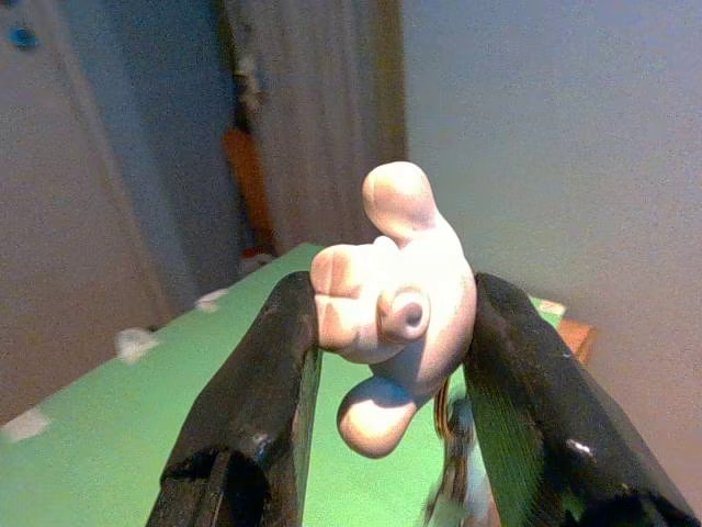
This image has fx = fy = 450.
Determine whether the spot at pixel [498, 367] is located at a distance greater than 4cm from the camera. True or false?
True
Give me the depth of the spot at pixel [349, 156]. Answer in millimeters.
Around 887mm
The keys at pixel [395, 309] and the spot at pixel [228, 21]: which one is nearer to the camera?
The keys at pixel [395, 309]
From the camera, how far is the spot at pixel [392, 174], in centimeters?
Around 9.2cm
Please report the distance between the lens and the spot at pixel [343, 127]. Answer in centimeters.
Around 86.2cm
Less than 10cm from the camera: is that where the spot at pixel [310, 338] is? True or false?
True
